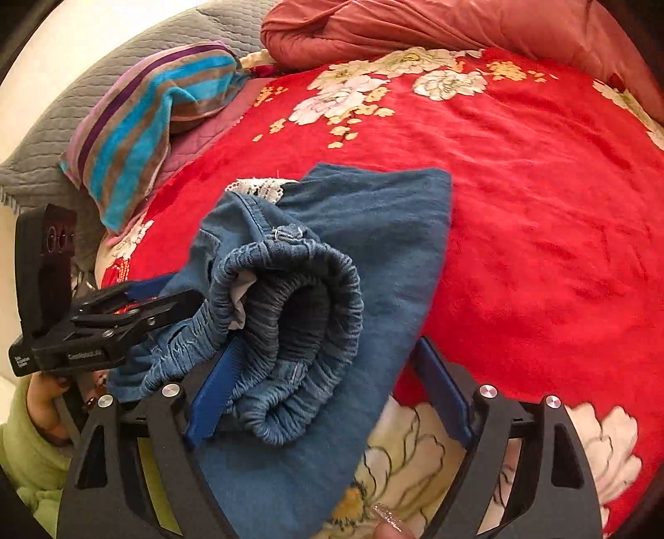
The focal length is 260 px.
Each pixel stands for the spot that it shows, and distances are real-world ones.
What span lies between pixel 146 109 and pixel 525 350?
72.6 cm

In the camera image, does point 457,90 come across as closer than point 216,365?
No

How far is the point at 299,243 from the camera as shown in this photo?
0.292 feet

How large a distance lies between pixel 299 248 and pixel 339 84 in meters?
0.426

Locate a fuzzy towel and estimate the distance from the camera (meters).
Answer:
(137, 125), 0.389 meters

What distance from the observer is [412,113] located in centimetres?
22.3

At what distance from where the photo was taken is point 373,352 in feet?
0.327

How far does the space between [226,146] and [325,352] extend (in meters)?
0.429

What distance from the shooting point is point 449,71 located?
252mm

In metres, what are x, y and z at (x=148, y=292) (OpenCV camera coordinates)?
(-0.160, 0.017, 0.185)

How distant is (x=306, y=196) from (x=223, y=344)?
4.06 inches

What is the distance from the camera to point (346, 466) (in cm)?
8.0

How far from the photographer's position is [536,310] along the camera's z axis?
0.291ft

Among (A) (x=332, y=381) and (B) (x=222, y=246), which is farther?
(B) (x=222, y=246)

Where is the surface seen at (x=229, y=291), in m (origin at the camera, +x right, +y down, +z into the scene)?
(-0.038, 0.007, 0.092)

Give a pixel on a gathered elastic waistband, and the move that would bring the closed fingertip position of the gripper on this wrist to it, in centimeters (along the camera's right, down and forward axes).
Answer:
(291, 299), offset (-1.6, -2.6, -2.8)

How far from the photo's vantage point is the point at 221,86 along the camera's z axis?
1.634ft

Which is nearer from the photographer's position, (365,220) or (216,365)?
(216,365)

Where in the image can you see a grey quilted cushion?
(83,83)

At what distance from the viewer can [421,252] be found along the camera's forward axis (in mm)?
113
